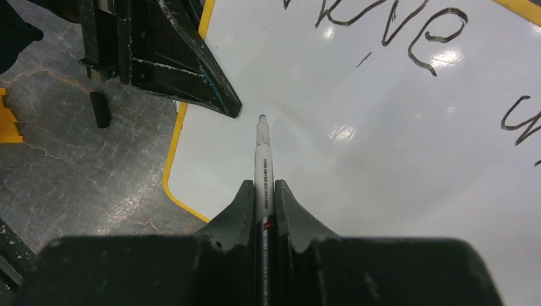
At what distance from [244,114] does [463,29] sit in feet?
0.461

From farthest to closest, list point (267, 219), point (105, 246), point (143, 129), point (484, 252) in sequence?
point (143, 129)
point (484, 252)
point (267, 219)
point (105, 246)

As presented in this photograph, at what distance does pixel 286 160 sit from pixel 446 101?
0.370ft

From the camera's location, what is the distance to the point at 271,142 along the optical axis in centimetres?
21.3

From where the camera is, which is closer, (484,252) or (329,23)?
(329,23)

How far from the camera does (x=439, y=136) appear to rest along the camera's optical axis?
16.7 cm

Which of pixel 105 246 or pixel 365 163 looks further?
pixel 365 163

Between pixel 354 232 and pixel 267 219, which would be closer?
pixel 267 219

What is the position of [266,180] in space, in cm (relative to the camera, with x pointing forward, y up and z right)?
(13.3, -1.3, -0.1)

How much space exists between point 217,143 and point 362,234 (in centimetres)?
14.5

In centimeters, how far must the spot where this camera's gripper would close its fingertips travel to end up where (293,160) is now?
7.0

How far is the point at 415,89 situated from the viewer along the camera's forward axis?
0.158 m

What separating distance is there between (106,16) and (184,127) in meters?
0.094

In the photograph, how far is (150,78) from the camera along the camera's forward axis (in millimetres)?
201

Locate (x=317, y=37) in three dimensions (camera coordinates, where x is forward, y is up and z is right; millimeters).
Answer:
(163, 70, 29)

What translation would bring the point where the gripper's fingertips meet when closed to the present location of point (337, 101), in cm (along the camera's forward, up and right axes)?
(2.9, 5.2, 4.6)

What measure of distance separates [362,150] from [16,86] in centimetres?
38.1

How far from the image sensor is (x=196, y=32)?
0.596 ft

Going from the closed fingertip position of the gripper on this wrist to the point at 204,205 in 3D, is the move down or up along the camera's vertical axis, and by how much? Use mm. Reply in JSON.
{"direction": "down", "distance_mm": 36}

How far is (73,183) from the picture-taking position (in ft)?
1.012

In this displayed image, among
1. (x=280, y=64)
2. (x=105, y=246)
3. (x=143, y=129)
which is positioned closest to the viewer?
(x=105, y=246)

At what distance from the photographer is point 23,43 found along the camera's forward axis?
206mm

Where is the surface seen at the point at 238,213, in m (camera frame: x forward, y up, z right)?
(0.094, -0.020, -0.010)

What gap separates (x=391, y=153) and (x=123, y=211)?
0.285 m

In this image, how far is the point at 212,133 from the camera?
228 mm

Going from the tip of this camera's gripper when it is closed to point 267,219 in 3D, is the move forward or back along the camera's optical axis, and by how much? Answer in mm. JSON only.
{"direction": "back", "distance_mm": 58}

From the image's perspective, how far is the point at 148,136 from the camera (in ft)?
1.051
